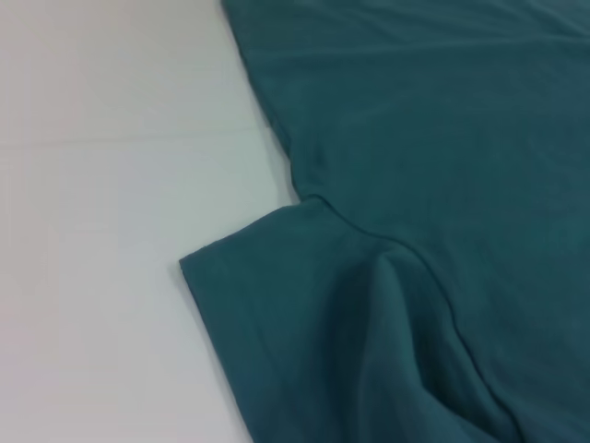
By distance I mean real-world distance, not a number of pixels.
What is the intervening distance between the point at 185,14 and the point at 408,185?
261 mm

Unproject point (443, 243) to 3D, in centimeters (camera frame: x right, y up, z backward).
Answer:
(7.9, -1.0, -28.9)

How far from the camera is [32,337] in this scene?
0.23m

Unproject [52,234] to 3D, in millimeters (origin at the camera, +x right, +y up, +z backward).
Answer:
(-115, -5, -274)

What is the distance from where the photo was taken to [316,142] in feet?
1.14

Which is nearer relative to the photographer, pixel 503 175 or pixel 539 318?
pixel 539 318

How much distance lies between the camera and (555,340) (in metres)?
0.25

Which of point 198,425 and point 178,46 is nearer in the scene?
point 198,425

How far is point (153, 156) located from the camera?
1.072 ft

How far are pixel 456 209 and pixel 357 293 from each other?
90mm

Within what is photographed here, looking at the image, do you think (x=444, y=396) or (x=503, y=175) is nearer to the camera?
(x=444, y=396)

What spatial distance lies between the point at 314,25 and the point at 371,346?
0.32 metres

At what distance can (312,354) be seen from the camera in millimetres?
235

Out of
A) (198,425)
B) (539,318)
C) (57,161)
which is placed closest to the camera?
(198,425)

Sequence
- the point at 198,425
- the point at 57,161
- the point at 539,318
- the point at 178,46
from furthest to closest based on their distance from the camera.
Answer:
the point at 178,46 > the point at 57,161 > the point at 539,318 > the point at 198,425

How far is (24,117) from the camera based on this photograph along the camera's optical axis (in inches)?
13.48

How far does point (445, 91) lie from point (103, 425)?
32.0 cm

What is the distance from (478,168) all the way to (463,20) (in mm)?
223

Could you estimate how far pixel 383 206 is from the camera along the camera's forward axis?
308 millimetres

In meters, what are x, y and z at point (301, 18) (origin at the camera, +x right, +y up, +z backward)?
(0.011, 0.173, -0.474)

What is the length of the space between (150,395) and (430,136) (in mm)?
240

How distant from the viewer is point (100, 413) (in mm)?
209

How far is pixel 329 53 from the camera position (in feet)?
1.42
